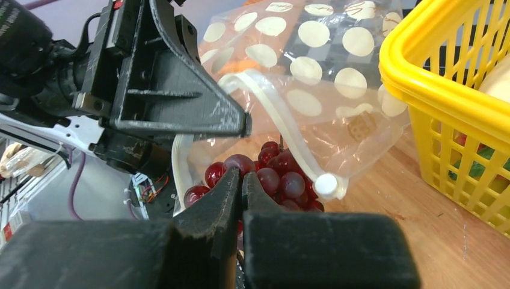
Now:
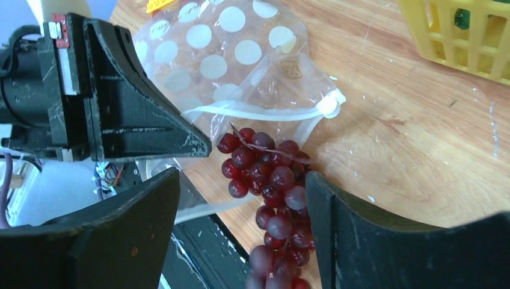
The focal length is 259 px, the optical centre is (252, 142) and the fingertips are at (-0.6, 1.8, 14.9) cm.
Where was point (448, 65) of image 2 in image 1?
[440, 191]
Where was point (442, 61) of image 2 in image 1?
[436, 187]
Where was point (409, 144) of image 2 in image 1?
[406, 235]
